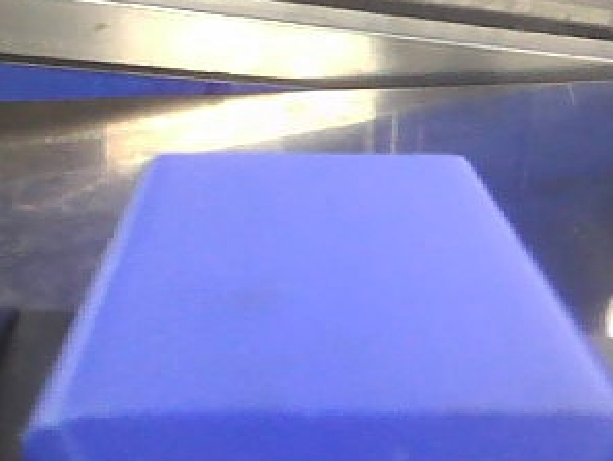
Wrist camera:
| point (343,371) observed depth | 0.076 meters |
| closer: point (246,96) or point (240,395) | Point (240,395) |
| point (271,145) depth value | 0.586 meters |
| range to point (252,139) | 0.586 meters |
| point (252,139)–point (417,191) distance | 0.476 meters |
| point (215,238) distance from lens | 0.101 meters |
